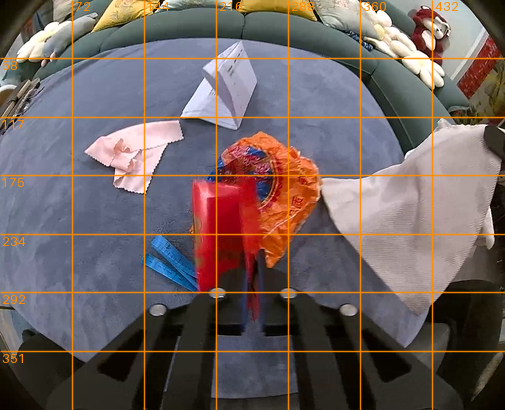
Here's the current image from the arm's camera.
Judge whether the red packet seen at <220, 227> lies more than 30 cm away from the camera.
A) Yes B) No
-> B
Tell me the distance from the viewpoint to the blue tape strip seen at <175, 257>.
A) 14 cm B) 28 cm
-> A
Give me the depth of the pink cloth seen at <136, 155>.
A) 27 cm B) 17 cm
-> B
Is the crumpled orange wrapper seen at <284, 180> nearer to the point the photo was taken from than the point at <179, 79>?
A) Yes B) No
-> A
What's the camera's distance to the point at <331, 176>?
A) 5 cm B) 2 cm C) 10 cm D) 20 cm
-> D
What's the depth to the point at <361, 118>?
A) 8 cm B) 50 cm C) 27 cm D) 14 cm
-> C
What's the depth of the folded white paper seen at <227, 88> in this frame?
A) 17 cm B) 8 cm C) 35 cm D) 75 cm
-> A
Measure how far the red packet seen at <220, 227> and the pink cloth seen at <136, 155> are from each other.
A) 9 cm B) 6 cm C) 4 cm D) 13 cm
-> D
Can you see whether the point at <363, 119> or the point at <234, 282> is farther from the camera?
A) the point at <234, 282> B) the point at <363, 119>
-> B
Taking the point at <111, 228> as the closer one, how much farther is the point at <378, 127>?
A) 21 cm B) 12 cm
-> B
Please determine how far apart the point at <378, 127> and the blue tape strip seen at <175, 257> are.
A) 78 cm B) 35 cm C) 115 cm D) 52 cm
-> B
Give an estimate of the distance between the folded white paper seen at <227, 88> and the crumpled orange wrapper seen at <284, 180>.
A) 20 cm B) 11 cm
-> B
